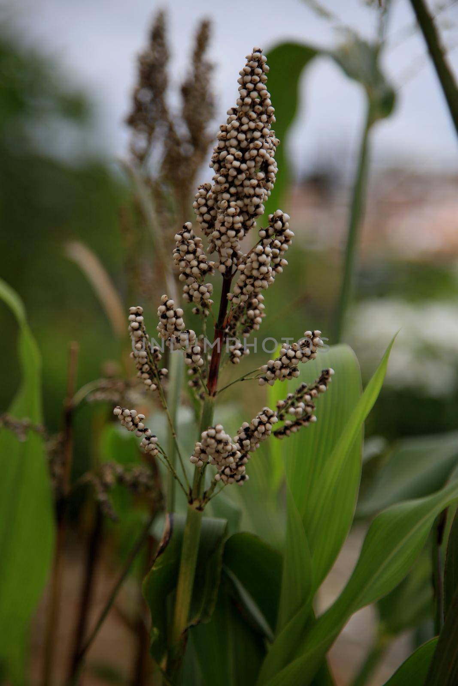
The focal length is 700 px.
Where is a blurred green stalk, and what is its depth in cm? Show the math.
Pixel: (353, 230)
Opposite edges: (338, 341), (369, 105)
Size in pixels = sqrt((369 - 338)^2 + (341 - 105)^2) = 238 px
True size: about 20.0 cm
Distance = focal length * true size / size in pixels = 700 * 20.0 / 238 = 58.8 cm
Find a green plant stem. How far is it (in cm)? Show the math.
Pixel: (196, 506)
Opposite edges: (171, 679), (229, 273)
Size in pixels = sqrt((229 - 171)^2 + (679 - 273)^2) = 410 px
True size: about 20.4 cm
Distance = focal length * true size / size in pixels = 700 * 20.4 / 410 = 34.8 cm
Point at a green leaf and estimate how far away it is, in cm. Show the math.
Pixel: (341, 484)
Opposite edges: (313, 589), (392, 340)
Size in pixels = sqrt((392 - 313)^2 + (589 - 340)^2) = 261 px
True size: about 14.0 cm
Distance = focal length * true size / size in pixels = 700 * 14.0 / 261 = 37.5 cm
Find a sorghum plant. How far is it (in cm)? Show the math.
Pixel: (229, 320)
Opposite edges: (171, 675), (253, 51)
Size in pixels = sqrt((253 - 171)^2 + (675 - 51)^2) = 629 px
True size: about 28.0 cm
Distance = focal length * true size / size in pixels = 700 * 28.0 / 629 = 31.2 cm
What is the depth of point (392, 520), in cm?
37.1
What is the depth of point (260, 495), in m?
0.527
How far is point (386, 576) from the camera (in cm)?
35.2
